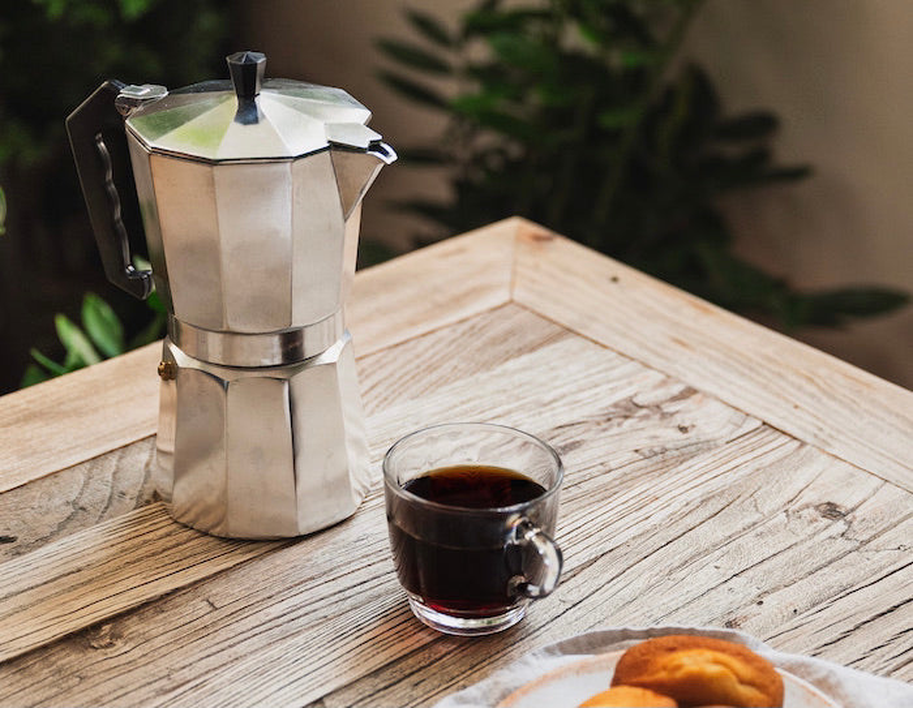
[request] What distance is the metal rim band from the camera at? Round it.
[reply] 0.76 meters
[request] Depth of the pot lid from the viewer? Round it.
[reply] 0.73 meters
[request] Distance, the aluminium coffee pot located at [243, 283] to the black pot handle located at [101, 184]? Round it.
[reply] 0.09 meters
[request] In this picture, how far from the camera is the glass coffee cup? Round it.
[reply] 0.70 meters
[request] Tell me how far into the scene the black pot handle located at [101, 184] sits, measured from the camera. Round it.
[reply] 0.78 meters
